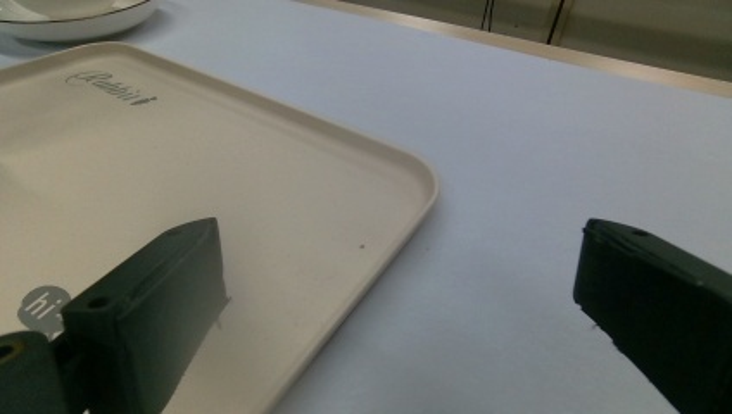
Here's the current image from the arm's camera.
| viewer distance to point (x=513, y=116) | 11.3 in |
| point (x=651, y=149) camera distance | 10.2 in |
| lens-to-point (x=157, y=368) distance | 2.5 in |
